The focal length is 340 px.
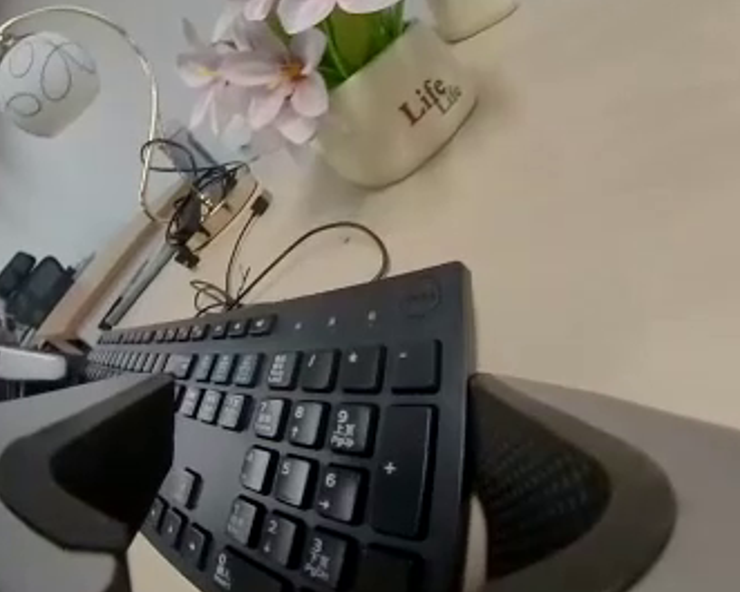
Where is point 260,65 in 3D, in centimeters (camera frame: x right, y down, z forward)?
(-6.2, -13.2, 15.8)

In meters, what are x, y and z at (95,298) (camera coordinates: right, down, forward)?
(-0.743, 0.047, 0.764)

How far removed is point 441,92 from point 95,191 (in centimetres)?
278.8

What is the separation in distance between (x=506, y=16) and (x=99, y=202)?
114.02 inches

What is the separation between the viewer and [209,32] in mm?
981

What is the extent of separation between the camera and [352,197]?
276 millimetres

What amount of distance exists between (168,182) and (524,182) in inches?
86.37

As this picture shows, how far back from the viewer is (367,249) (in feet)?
0.730

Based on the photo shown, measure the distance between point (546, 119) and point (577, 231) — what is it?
9.7cm

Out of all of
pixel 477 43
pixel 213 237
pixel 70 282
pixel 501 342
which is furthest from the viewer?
pixel 70 282

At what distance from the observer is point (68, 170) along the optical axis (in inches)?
70.97

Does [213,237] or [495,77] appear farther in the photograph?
[213,237]

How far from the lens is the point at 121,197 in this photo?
1972 millimetres

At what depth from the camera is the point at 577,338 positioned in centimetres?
11.8

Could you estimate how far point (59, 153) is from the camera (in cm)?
164.7

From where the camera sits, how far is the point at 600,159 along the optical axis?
148mm

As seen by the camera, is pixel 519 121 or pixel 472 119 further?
pixel 472 119

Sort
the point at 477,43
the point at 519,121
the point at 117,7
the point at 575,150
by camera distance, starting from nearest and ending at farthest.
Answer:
the point at 575,150 < the point at 519,121 < the point at 477,43 < the point at 117,7

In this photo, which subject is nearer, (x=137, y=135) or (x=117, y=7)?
(x=117, y=7)

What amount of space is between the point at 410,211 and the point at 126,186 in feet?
8.037

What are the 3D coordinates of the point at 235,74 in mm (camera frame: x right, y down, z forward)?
(-77, -126, 156)

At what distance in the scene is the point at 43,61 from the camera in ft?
0.697

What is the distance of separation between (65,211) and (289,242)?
3329mm
